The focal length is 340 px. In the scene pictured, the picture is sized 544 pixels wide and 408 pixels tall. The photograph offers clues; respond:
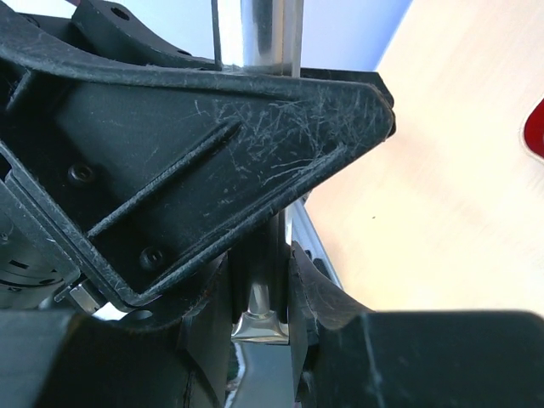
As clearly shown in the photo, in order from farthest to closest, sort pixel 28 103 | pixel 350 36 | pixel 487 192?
pixel 350 36, pixel 487 192, pixel 28 103

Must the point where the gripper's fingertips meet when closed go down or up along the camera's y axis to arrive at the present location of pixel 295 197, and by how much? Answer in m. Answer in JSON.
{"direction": "up", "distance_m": 0.021}

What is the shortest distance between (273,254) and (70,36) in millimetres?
106

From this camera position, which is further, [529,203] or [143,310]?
[529,203]

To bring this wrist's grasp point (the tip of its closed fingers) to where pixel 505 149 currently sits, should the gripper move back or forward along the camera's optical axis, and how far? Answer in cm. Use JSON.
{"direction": "forward", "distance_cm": 15.9}

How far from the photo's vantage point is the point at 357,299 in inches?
17.95

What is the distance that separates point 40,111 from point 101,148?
0.020 m

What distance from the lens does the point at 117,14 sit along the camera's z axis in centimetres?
12.3

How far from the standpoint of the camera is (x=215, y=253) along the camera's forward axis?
91 millimetres

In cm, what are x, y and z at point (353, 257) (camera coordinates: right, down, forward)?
(11.5, 7.4, 48.4)

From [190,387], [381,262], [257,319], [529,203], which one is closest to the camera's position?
[190,387]

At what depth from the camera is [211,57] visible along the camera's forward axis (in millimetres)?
521

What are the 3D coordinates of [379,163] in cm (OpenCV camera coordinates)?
(14.9, -6.0, 47.3)

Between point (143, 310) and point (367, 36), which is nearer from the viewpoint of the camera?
point (143, 310)

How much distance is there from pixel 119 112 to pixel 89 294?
0.053 meters

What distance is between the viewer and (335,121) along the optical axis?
3.00 inches

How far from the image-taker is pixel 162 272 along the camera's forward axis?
9.8cm

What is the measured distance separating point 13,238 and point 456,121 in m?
0.397

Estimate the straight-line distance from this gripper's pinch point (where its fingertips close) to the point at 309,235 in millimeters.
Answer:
464

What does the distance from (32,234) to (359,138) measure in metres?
0.097

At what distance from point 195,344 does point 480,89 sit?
1.279 ft

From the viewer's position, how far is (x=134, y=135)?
8.9 centimetres

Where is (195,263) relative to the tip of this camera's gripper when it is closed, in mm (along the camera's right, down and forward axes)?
(-16, -4, -56)

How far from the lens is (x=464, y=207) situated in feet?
1.099

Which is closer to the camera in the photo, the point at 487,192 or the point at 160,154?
the point at 160,154

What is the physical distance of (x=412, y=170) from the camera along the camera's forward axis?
411 millimetres

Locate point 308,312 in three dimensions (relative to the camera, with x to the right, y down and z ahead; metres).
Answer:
(0.008, 0.023, 0.073)
